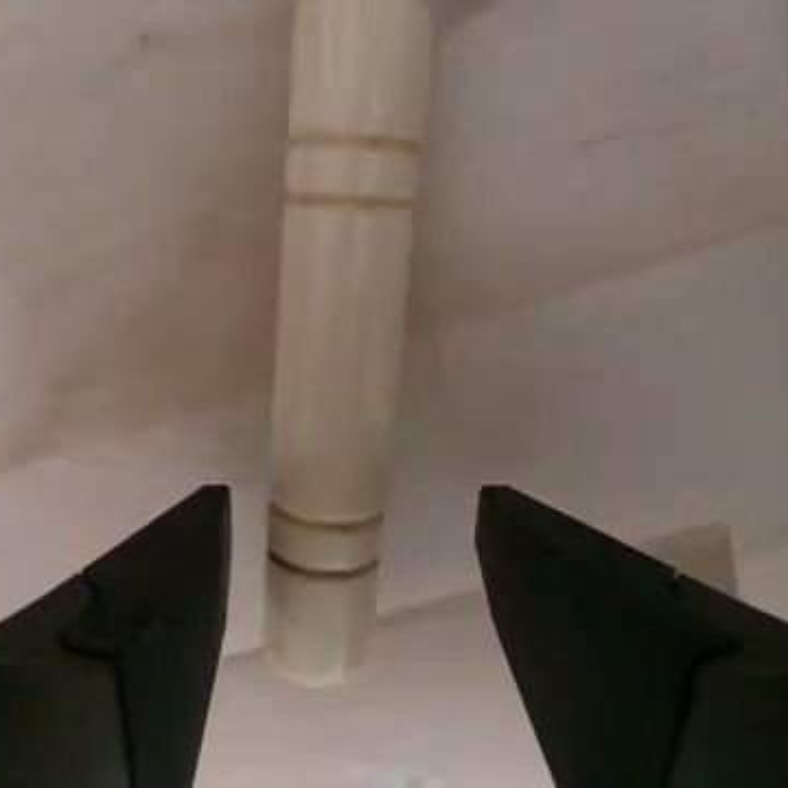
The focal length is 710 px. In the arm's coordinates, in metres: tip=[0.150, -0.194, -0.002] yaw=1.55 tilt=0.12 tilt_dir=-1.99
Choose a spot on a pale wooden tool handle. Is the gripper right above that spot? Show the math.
Pale wooden tool handle: at (344, 371)
Spot straight below the gripper: (360, 524)
Error right in the image ≈ -0.003 m
Error up in the image ≈ 0.026 m
Image right, in the arm's axes = (cos(yaw), sin(yaw)) = (cos(1.55), sin(1.55)) = (0.021, 1.000)
Image up, in the arm's axes = (-sin(yaw), cos(yaw)) = (-1.000, 0.021)
Move = error right × image right + error up × image up = -0.003 × (0.021, 1.000) + 0.026 × (-1.000, 0.021) = (-0.026, -0.002) m
Target = tip + move = (0.150, -0.194) + (-0.026, -0.002) = (0.124, -0.196) m
Length of the move = √((-0.026)² + (-0.002)²) = 0.026 m
Lined up (within 0.02 m)? 0.026 ≥ 0.02, so no
